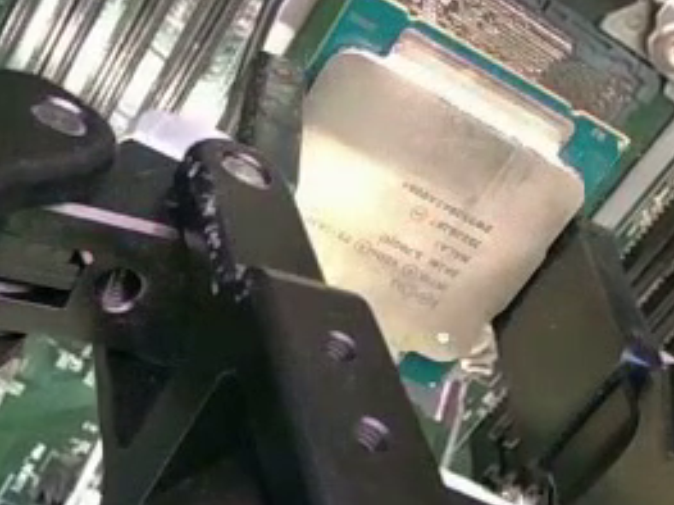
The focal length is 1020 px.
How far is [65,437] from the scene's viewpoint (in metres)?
0.225

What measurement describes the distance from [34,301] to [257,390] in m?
0.032

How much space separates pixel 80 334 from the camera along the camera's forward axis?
105 millimetres

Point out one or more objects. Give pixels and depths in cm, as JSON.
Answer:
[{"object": "cpu", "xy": [442, 196], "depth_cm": 14.5}]

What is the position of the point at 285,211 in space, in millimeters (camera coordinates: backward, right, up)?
(-110, -6, 4)

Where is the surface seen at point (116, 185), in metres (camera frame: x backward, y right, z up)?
(-0.109, -0.024, 0.007)

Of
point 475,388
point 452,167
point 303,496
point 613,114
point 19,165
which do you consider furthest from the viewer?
point 475,388

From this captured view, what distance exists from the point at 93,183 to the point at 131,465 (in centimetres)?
2.9

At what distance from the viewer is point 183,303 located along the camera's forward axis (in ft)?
0.349

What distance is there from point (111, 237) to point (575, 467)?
62mm

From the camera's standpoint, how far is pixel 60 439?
225 millimetres

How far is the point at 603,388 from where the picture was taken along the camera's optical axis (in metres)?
0.125

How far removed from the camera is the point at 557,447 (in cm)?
12.9

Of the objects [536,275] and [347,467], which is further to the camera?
[536,275]

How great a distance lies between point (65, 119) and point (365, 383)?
45 millimetres

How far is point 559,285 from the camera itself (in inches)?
5.69

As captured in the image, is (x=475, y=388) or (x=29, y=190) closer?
(x=29, y=190)

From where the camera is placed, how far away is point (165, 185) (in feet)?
0.373
